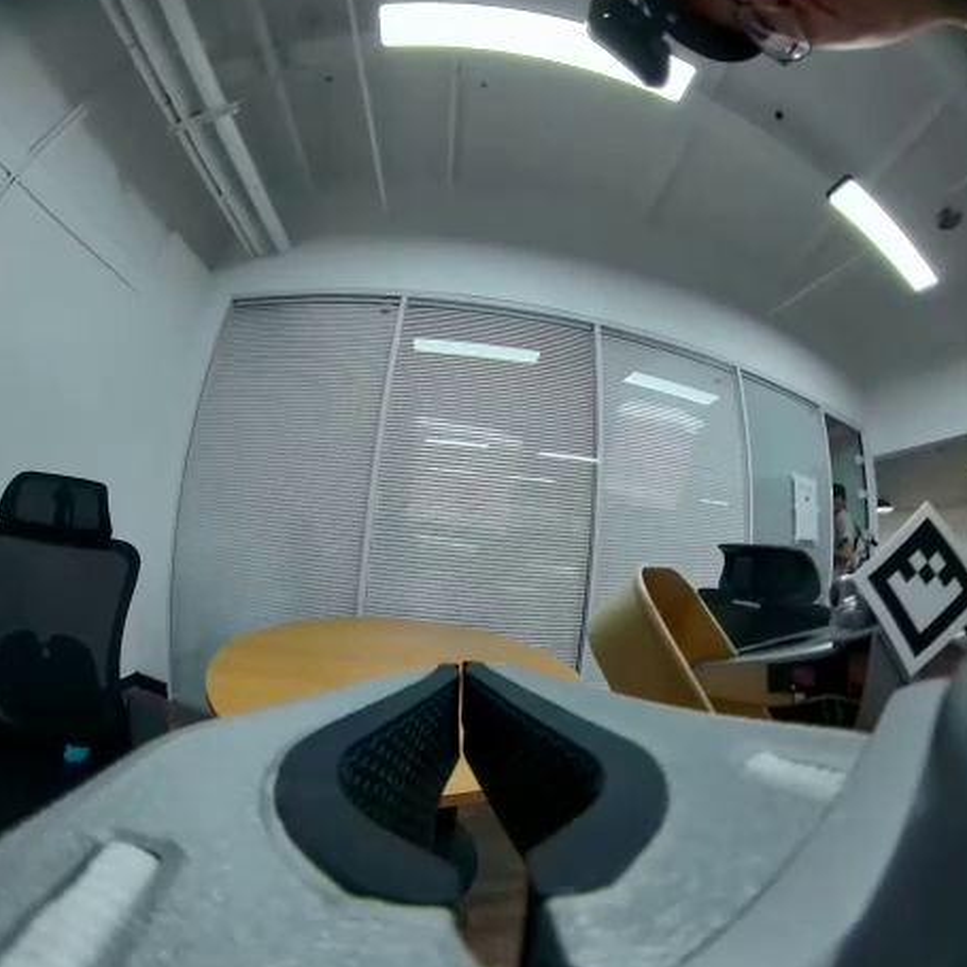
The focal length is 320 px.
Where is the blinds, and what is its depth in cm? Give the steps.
Pixel: (474, 500)
Edges: (377, 466), (594, 494)
Span in the image = sqrt((594 - 377)**2 + (494 - 466)**2) = 219 px
True span ~ 109.0 cm
Depth = focal length * true span / span in the image = 320 * 109.0 / 219 = 159.3 cm
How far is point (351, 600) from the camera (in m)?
1.426
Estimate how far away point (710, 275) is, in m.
1.825
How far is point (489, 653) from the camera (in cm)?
101.5
